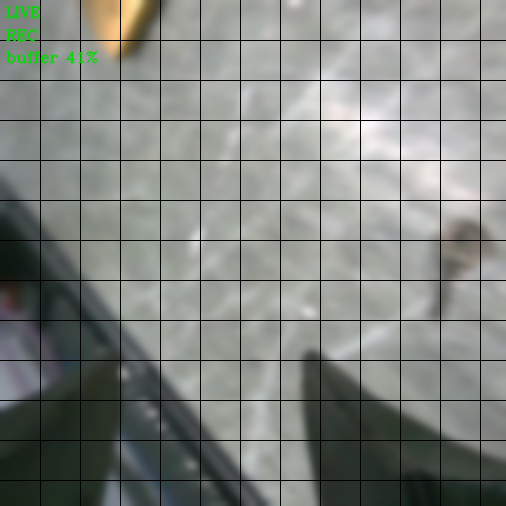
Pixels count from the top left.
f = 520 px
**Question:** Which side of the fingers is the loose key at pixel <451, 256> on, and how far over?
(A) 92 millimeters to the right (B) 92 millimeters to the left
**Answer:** (A) 92 millimeters to the right

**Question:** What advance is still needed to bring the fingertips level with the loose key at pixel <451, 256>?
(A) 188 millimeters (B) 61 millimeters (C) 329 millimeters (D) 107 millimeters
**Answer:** (B) 61 millimeters

